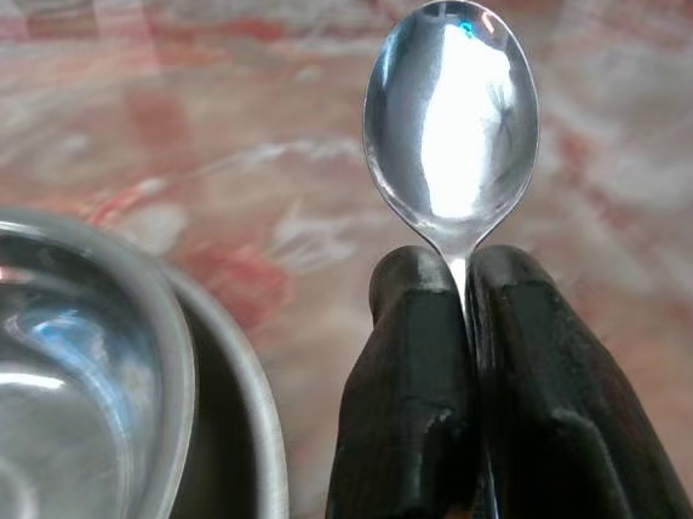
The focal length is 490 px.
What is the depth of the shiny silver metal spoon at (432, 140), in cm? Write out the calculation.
True span: about 4.2 cm
Edge pixels: (365, 109), (527, 185)
Span in the image = sqrt((527 - 365)^2 + (185 - 109)^2) = 179 px
Distance from the camera = focal length * true span / span in the image = 490 * 4.2 / 179 = 11.5 cm
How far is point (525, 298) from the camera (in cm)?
7.2
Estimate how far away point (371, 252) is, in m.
0.208
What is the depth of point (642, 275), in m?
0.207
